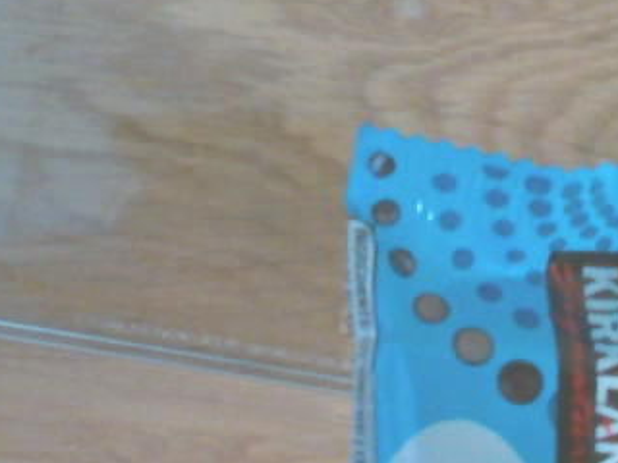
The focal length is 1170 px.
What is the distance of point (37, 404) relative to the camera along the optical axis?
0.222m

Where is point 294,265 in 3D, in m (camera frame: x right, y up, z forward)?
(-0.003, -0.007, 0.228)

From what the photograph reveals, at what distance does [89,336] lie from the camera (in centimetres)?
22.3

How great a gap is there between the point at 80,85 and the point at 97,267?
3.5cm

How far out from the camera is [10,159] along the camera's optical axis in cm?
21.8

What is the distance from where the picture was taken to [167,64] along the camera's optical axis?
0.222 meters

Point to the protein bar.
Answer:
(524, 396)

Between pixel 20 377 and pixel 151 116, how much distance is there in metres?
0.055

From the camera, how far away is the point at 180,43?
0.223m

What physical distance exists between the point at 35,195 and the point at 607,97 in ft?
0.372

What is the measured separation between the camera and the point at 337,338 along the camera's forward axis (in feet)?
0.756

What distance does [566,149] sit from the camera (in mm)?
236

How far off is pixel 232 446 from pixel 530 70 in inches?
3.68

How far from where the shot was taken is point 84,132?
0.220 metres

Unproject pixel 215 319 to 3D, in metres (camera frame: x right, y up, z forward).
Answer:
(-0.018, -0.017, 0.227)
